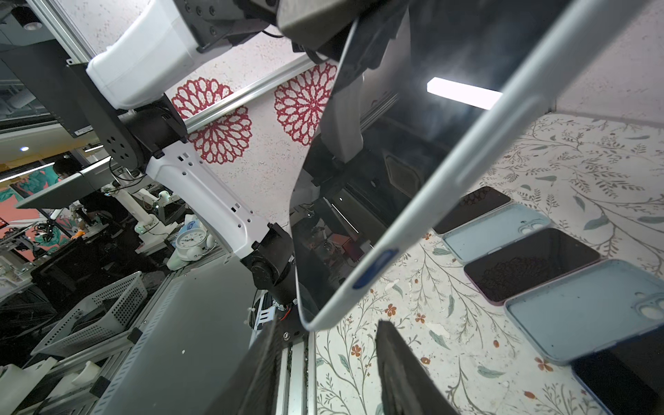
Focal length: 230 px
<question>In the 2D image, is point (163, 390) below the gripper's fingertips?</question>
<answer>Yes.</answer>
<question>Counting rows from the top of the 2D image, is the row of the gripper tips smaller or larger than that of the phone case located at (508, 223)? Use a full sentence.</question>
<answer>The row number is larger for the gripper tips.</answer>
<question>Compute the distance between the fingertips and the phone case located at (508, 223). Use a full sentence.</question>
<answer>The phone case located at (508, 223) lies roughly 43.6cm from the fingertips.</answer>
